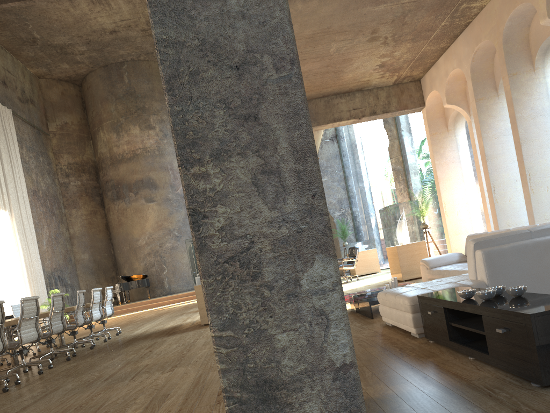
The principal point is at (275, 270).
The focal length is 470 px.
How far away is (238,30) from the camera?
151cm

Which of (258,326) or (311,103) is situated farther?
(311,103)

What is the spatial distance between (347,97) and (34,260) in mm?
13963

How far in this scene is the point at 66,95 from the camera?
23.1m

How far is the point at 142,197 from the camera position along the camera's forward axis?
22363mm

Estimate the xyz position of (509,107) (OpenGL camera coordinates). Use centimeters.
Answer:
(328, 227, -660)

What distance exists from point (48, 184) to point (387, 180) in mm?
20833

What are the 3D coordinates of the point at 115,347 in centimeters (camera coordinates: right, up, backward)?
(-257, -124, -758)

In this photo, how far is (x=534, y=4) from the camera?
569 centimetres

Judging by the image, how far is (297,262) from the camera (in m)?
1.52

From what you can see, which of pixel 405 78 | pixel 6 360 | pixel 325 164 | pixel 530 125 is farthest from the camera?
pixel 325 164

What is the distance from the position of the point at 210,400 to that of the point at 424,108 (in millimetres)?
8147

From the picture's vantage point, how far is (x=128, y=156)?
22.4 meters

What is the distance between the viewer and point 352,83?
875 centimetres

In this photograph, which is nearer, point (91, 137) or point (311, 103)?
point (311, 103)

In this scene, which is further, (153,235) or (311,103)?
(153,235)

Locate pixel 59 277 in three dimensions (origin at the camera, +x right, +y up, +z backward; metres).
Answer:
(-9.29, -0.29, -20.39)

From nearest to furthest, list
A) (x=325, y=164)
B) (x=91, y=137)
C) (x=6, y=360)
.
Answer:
(x=6, y=360) < (x=325, y=164) < (x=91, y=137)

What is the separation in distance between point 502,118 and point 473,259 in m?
4.52

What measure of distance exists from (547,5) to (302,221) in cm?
583

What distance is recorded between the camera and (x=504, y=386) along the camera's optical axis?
240cm

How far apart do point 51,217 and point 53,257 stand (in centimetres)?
188

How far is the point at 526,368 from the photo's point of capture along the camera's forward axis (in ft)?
7.77
